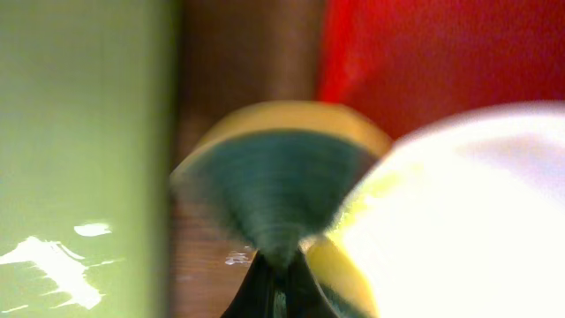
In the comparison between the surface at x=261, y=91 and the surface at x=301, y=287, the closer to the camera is the surface at x=301, y=287.
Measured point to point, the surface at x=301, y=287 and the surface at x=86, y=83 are 133 mm apart.
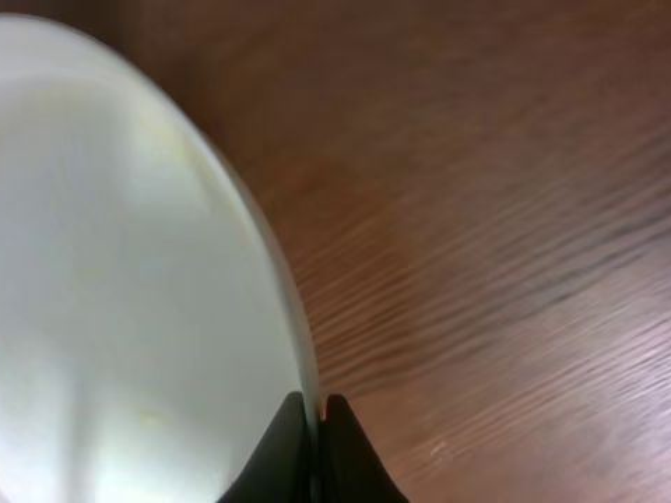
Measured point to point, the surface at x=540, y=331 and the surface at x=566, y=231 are 37 mm apart.
